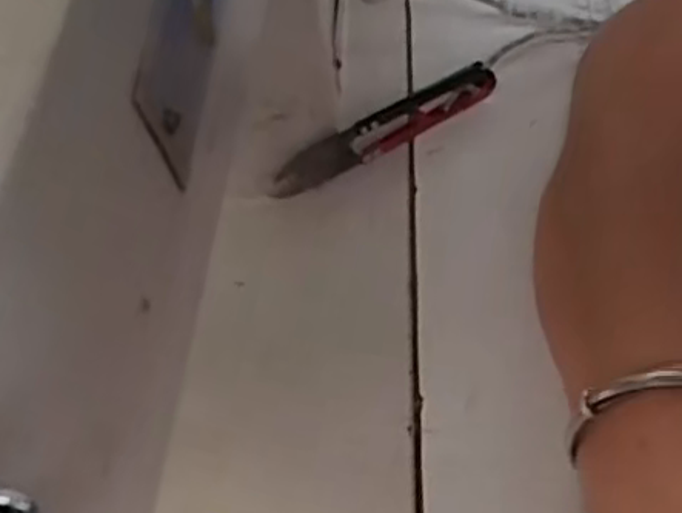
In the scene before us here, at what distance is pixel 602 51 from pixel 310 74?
0.107 metres

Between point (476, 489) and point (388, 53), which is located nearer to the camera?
point (476, 489)

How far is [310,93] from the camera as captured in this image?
0.360m

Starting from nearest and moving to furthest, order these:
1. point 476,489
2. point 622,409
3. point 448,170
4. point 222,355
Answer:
point 622,409
point 476,489
point 222,355
point 448,170

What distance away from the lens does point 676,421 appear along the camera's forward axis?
0.257m

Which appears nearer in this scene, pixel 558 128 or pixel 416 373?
pixel 416 373

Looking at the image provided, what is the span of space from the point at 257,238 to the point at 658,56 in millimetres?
160

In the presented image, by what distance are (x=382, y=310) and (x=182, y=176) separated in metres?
0.198

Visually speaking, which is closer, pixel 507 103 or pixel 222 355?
pixel 222 355

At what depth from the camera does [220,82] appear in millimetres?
333

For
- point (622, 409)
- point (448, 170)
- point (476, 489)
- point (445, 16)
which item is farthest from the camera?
point (445, 16)

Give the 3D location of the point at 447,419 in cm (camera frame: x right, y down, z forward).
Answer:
(3.7, 5.6, 32.9)

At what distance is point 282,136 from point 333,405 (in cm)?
10.4

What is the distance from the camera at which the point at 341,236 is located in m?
0.371

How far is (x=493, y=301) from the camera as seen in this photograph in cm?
36.1

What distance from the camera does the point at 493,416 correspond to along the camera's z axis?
0.332 m

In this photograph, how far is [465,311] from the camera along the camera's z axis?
14.03 inches

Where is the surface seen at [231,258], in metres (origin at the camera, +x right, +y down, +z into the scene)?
(-0.042, 0.001, 0.367)

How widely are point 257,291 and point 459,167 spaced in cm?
10.0

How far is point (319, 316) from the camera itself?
0.358 metres

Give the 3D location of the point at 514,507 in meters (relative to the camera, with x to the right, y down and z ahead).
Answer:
(0.057, 0.083, 0.313)

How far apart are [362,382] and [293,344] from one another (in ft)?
0.101

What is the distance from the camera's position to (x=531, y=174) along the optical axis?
1.298 ft
